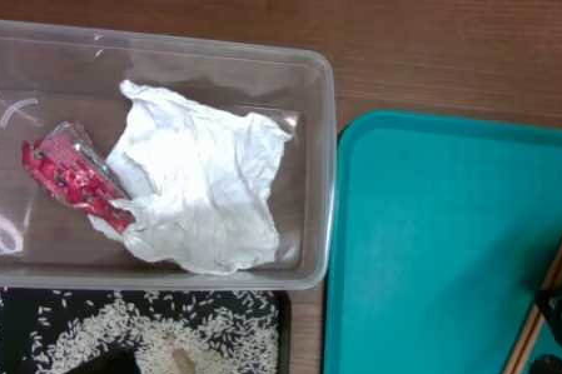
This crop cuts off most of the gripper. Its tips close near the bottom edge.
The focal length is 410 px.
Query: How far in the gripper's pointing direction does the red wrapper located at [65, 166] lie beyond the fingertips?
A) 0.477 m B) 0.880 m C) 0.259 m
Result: C
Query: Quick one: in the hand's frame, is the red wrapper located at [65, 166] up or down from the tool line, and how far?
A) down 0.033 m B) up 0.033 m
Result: A
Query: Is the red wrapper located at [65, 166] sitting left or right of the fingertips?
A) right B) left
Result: B
